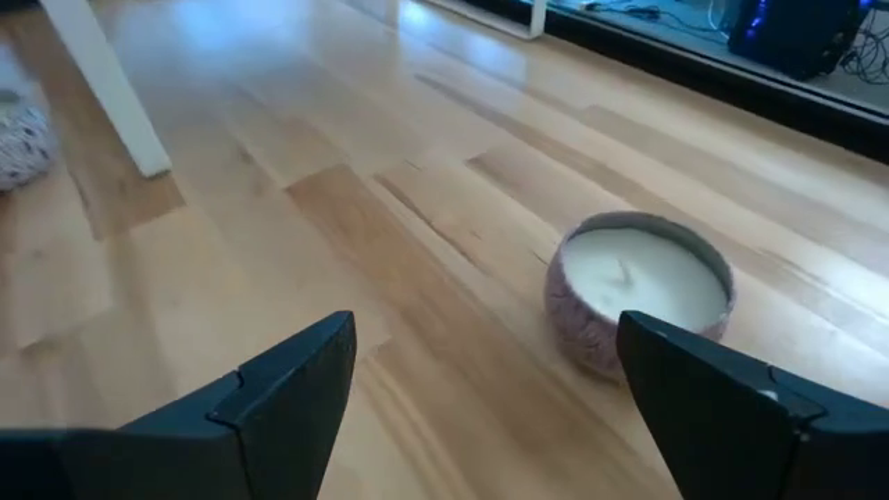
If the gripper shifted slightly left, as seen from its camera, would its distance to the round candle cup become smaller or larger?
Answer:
larger
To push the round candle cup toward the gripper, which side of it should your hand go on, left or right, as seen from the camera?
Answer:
right
